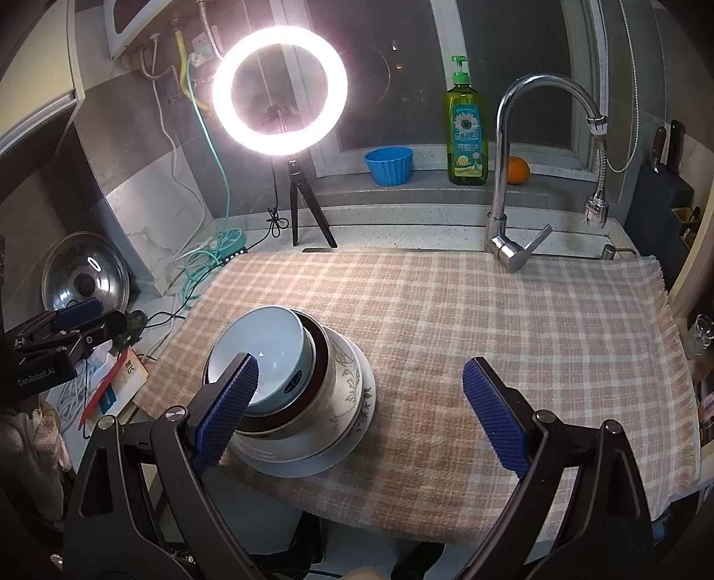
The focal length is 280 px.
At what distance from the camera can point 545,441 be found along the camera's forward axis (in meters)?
0.06

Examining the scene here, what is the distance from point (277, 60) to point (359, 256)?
1.709ft

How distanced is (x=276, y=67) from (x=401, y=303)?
603mm

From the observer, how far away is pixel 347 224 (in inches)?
26.05

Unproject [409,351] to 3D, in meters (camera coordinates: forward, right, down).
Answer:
(0.342, 0.066, 0.090)

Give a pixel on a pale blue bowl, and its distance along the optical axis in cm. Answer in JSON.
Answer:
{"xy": [263, 353], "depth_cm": 24.0}

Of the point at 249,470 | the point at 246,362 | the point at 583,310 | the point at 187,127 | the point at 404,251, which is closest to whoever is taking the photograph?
the point at 246,362

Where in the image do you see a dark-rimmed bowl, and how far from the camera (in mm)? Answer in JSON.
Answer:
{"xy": [319, 353], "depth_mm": 243}

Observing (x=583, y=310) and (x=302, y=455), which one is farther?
(x=583, y=310)

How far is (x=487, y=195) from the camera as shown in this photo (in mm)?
521

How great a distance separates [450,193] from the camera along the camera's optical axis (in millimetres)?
547

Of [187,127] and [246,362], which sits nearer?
[246,362]

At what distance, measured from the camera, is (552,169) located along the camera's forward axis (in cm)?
51.3

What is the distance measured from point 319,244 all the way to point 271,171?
22.9 centimetres

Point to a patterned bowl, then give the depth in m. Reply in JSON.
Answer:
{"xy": [344, 388], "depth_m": 0.288}

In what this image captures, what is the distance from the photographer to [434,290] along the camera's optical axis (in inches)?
16.19

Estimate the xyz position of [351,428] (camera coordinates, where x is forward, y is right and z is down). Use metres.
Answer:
(0.255, -0.007, 0.152)

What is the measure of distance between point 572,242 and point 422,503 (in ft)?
1.86

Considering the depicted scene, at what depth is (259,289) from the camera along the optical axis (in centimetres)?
49.8

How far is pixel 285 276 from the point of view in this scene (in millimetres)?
509

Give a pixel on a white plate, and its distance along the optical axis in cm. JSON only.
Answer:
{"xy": [313, 460], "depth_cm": 23.0}
